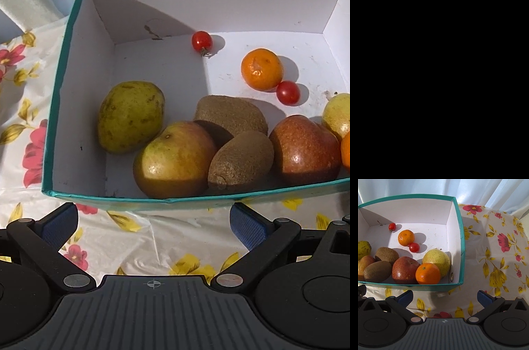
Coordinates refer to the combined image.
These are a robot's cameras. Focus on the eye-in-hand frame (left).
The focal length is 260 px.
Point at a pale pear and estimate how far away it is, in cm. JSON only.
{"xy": [348, 115], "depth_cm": 18.1}
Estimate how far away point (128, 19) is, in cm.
27.5
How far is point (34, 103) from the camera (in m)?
0.310
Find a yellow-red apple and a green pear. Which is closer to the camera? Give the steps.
Yellow-red apple: pixel (175, 163), depth ~ 18.3 cm
Green pear: pixel (130, 117), depth ~ 21.4 cm
Depths: 18.3 < 21.4
Closer to the camera: yellow-red apple
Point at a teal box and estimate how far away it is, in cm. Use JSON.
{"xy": [62, 81], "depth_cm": 18.4}
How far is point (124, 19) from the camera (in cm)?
27.3
